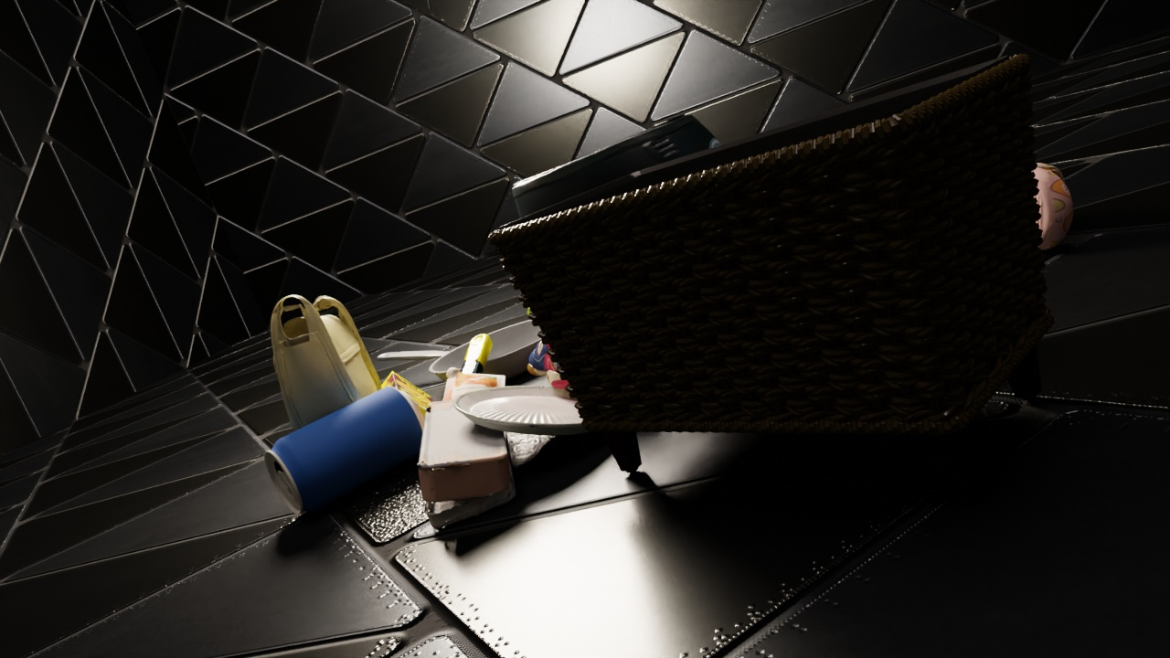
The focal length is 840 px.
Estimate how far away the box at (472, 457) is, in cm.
75.7
